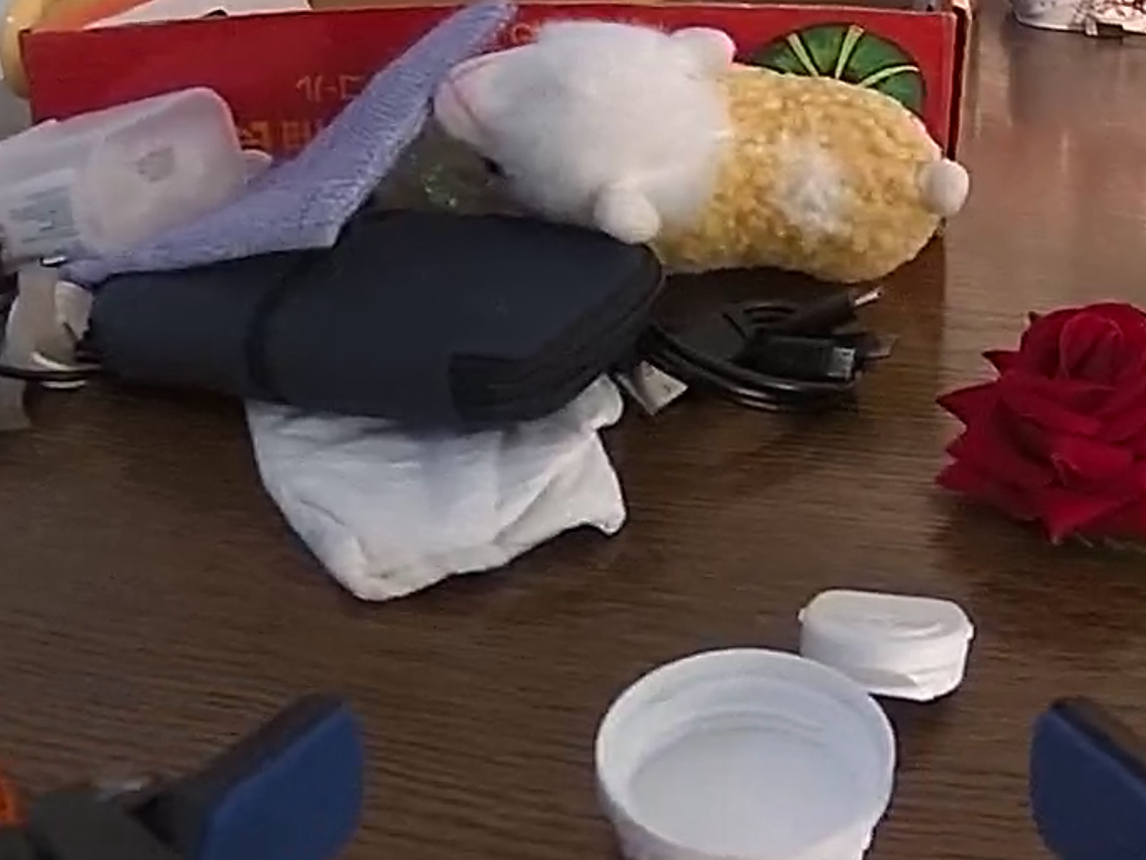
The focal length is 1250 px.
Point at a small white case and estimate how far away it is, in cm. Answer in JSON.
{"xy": [889, 641], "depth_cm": 19.1}
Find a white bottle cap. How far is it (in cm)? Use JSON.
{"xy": [746, 800], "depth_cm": 16.4}
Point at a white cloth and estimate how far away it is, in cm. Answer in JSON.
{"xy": [442, 496], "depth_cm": 23.7}
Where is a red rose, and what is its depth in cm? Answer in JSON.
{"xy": [1094, 424], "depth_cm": 22.9}
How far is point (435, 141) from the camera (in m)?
0.318
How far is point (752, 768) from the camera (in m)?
0.169
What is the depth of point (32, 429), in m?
0.284
